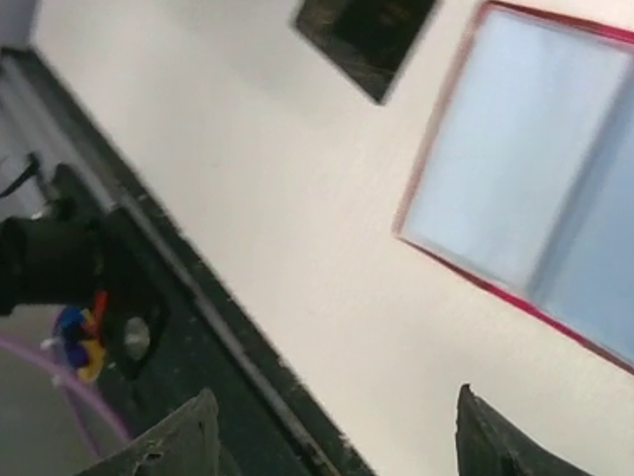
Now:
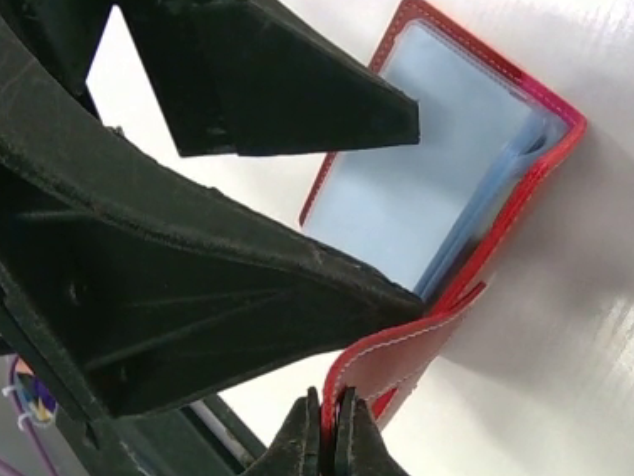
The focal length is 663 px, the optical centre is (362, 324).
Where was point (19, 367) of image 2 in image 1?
[64, 321]
